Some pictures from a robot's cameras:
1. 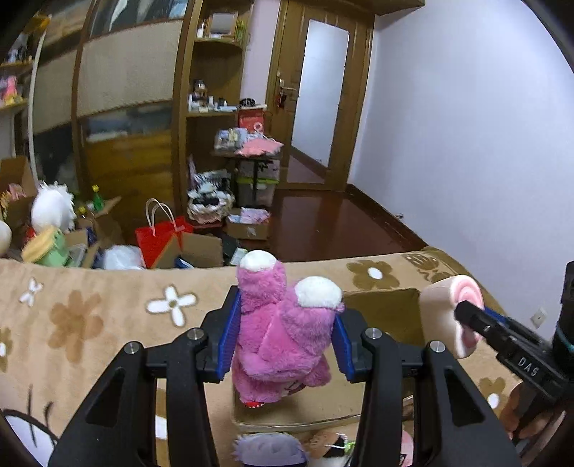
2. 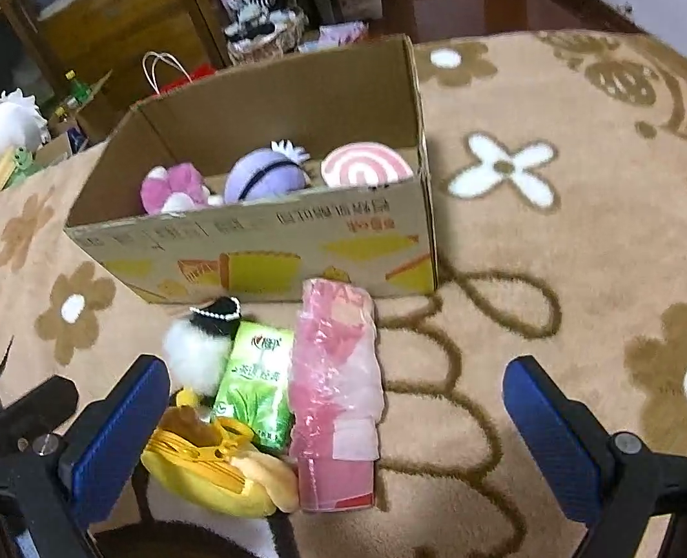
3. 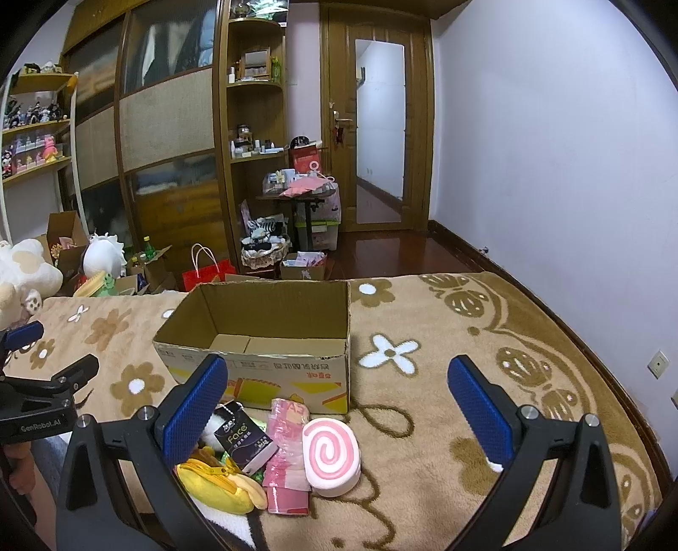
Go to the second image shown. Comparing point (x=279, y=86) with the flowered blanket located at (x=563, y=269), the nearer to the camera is the flowered blanket located at (x=563, y=269).
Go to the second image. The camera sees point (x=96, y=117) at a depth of 102 centimetres.
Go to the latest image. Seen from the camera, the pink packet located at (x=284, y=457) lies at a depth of 22 centimetres.
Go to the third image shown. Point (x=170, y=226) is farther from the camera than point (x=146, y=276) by 36 centimetres.
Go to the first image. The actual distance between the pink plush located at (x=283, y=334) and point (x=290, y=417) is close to 21 centimetres.
